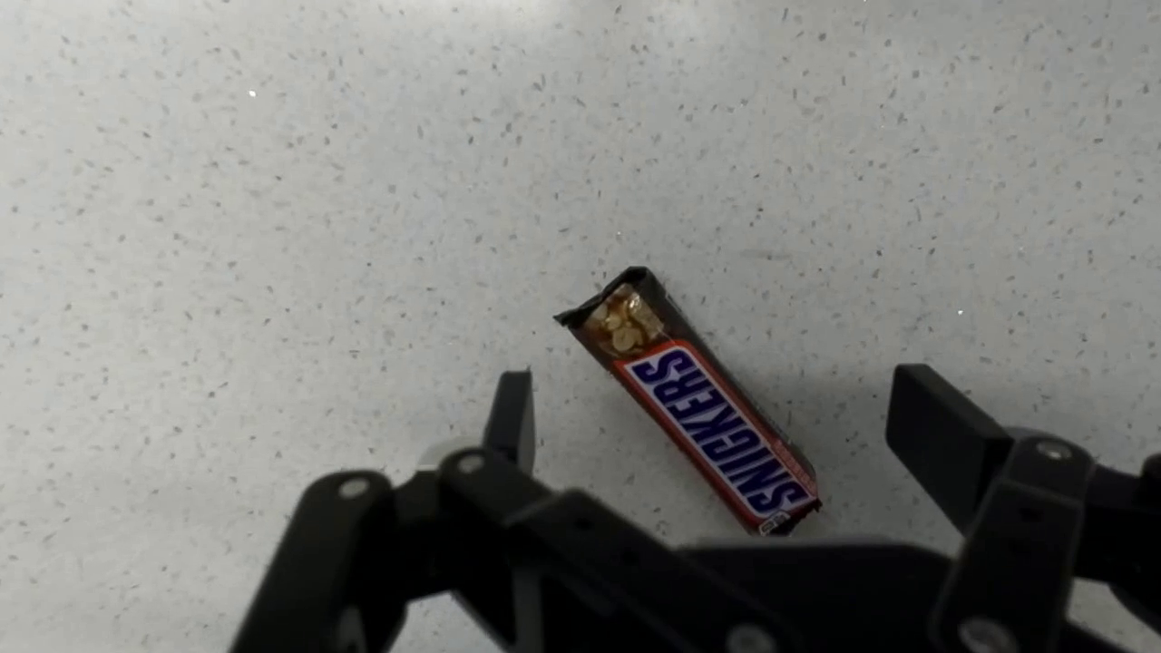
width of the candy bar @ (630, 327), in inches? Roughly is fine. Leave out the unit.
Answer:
1
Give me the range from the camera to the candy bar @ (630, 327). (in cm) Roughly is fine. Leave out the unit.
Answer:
22
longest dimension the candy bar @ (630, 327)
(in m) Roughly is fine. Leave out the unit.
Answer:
0.11
